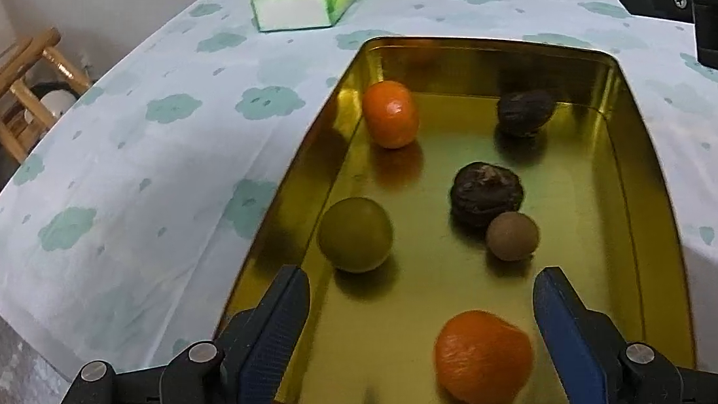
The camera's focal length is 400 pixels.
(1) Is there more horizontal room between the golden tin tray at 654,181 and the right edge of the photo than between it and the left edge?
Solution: no
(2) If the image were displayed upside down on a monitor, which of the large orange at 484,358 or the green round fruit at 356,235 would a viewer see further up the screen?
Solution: the large orange
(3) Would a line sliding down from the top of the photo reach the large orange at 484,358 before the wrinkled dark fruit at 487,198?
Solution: no
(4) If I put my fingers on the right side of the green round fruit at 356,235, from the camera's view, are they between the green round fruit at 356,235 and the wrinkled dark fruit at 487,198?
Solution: yes
